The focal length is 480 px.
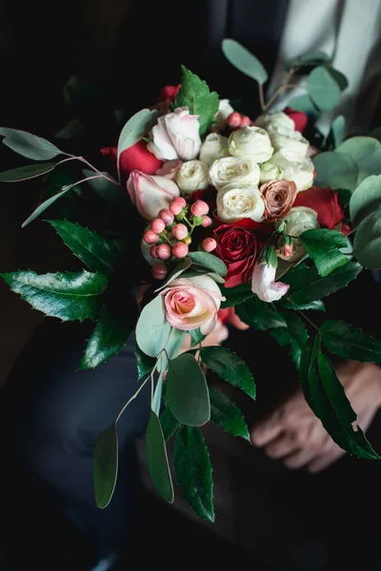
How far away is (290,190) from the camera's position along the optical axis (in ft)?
1.50

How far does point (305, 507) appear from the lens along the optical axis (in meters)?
0.80

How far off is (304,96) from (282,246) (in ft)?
1.19

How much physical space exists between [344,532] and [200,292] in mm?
546

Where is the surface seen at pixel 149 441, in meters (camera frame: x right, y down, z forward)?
(-0.04, 0.15, 0.46)

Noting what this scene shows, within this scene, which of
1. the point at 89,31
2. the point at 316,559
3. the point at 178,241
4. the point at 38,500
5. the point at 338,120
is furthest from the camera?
the point at 89,31

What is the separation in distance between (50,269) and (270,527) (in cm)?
67

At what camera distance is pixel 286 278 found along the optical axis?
52 centimetres

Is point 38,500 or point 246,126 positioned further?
point 38,500

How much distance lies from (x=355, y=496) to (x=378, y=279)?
0.34m

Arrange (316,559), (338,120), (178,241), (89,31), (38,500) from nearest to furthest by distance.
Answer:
1. (178,241)
2. (338,120)
3. (316,559)
4. (38,500)
5. (89,31)

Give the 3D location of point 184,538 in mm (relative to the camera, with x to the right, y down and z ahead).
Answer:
(-12, 479, 916)

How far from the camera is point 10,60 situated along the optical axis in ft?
3.68

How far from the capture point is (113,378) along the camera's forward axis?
74 cm

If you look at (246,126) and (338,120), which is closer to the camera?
(246,126)

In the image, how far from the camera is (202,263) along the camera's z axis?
0.45 meters

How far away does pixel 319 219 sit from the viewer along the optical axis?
475 millimetres

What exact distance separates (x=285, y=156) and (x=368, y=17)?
1.26ft

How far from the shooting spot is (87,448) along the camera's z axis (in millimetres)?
755

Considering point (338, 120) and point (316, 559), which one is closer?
point (338, 120)

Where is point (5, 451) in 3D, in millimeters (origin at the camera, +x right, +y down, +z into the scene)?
(-303, 272, 792)

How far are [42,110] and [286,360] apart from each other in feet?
2.49

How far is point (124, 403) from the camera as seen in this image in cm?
75
